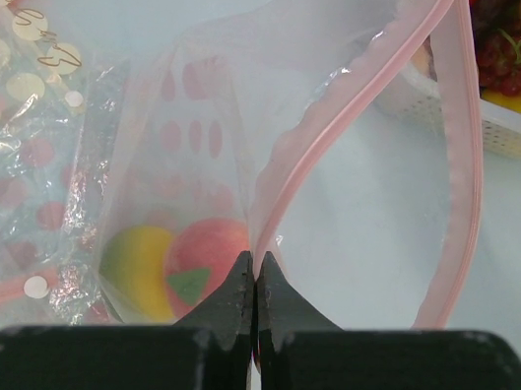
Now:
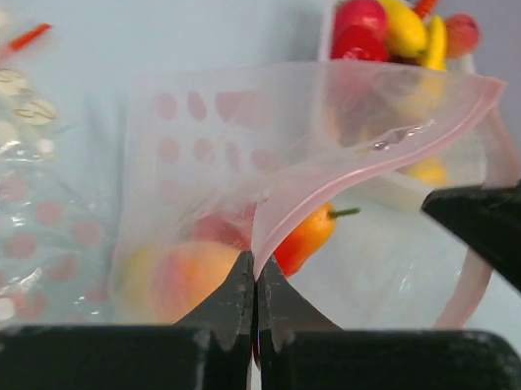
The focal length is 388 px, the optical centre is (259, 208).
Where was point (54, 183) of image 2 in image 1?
[84, 143]
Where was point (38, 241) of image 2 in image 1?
[70, 211]
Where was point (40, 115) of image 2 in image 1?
[66, 62]
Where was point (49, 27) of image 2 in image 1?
out of view
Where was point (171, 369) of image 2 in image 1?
on the gripper
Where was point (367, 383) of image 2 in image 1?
on the gripper
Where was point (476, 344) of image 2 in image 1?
on the gripper
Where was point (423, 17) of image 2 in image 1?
out of view
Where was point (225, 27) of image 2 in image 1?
out of view
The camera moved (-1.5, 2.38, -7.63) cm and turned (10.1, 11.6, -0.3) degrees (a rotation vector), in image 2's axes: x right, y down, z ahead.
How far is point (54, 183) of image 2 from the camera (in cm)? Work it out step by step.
Same point in image 1: (84, 143)
Lens distortion: small
Corrected for the turn = (84, 143) rotated by (-10.1, -11.6, 0.3) degrees = (-18, 207)
Shift in x = -18 - 54 = -72 px
Pixels from centre = -18 - 259 = -277 px
Depth = (focal length * move right - pixels from centre * move ahead) / shift = (388 * (-1.5) - (-277) * (-7.63)) / (-72) = (-582 - 2113.51) / (-72) = -2695.51 / (-72) = 37.4 cm
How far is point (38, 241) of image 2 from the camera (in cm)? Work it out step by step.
Same point in image 1: (70, 211)
Lens distortion: small
Corrected for the turn = (70, 211) rotated by (-10.1, -11.6, 0.3) degrees = (-45, 284)
Shift in x = -45 - 38 = -83 px
Pixels from centre = -45 - 259 = -304 px
Depth = (focal length * move right - pixels from centre * move ahead) / shift = (388 * (-1.5) - (-304) * (-7.63)) / (-83) = (-582 - 2319.52) / (-83) = -2901.52 / (-83) = 35.0 cm
